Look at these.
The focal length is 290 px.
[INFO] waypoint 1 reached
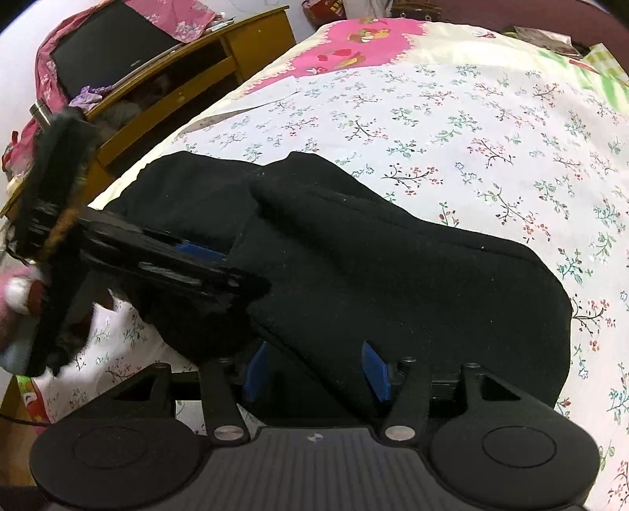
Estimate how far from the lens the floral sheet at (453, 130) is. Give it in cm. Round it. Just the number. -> 30
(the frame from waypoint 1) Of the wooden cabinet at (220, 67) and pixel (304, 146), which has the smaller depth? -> pixel (304, 146)
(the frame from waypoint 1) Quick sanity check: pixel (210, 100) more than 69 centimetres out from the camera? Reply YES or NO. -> YES
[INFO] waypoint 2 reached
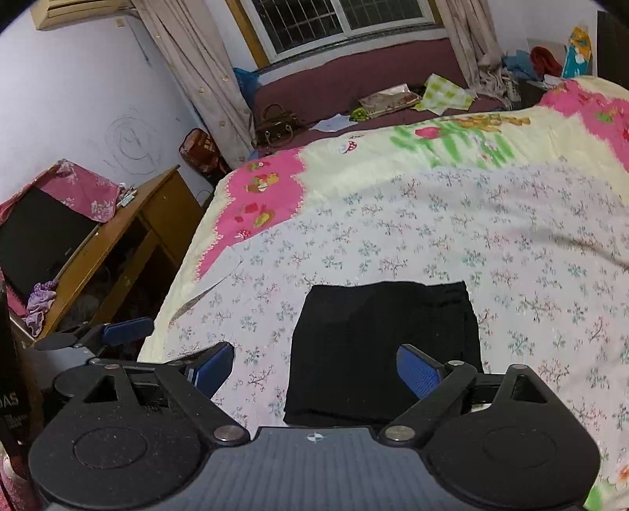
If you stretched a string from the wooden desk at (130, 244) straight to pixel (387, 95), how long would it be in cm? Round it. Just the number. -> 173
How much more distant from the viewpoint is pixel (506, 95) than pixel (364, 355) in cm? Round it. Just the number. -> 99
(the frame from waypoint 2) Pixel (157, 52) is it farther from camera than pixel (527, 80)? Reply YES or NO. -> YES
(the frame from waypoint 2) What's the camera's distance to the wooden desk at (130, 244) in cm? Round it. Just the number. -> 103
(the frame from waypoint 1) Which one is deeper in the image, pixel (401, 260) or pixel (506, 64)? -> pixel (506, 64)
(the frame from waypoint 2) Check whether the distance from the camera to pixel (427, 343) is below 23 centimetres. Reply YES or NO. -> NO
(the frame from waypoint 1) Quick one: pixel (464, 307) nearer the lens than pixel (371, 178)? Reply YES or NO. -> YES
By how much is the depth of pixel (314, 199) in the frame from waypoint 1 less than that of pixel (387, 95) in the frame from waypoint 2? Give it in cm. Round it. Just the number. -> 142
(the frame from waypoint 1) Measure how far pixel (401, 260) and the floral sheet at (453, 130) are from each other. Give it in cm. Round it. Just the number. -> 25
